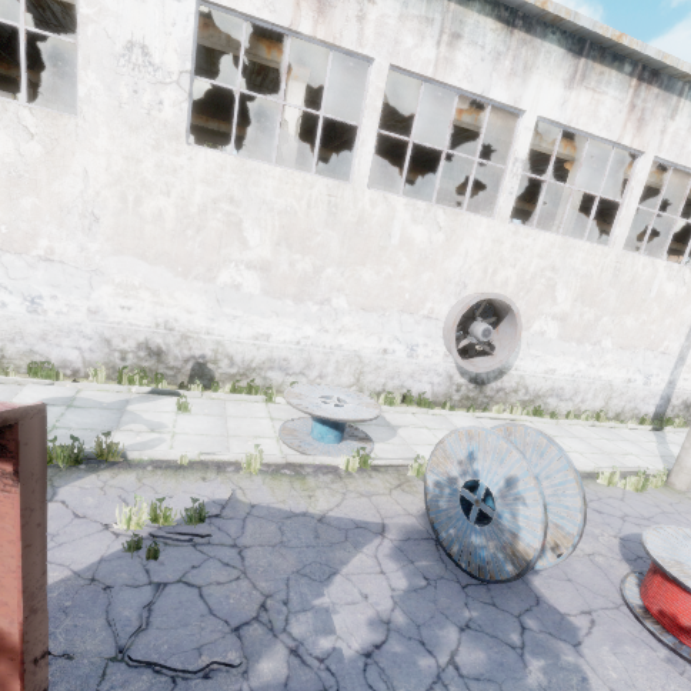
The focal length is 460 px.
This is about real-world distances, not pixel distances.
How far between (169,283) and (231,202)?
2.32 meters

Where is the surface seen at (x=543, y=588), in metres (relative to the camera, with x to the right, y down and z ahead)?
(2.78, 3.43, 6.09)

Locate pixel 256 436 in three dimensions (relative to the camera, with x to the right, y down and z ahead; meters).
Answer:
(-1.83, 1.89, 9.27)

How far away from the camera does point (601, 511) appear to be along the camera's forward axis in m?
8.69

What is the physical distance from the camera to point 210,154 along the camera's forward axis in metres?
10.2

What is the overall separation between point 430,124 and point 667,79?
11243 millimetres

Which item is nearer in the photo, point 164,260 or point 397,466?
point 397,466

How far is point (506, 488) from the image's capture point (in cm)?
566

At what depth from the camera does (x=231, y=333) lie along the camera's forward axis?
1128 cm

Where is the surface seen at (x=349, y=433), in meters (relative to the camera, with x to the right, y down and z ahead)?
(0.08, 2.01, 10.16)

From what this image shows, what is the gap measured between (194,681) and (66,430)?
5.71 metres

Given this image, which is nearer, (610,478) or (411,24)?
(610,478)

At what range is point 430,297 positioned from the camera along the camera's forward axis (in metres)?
12.5

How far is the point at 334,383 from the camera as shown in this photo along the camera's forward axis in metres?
12.3

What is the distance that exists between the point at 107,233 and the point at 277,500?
691 centimetres

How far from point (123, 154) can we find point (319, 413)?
6.66 meters

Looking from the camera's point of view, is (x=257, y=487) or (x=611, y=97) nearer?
(x=257, y=487)

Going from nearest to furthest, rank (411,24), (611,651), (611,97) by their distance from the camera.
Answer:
(611,651) < (411,24) < (611,97)

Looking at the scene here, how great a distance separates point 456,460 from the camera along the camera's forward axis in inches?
252

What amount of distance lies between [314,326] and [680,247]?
34.2 metres

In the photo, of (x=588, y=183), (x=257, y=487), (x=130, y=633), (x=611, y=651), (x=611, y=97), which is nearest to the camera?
(x=130, y=633)

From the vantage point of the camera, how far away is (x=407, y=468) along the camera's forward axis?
29.6ft

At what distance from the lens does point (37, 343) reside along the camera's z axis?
10194mm
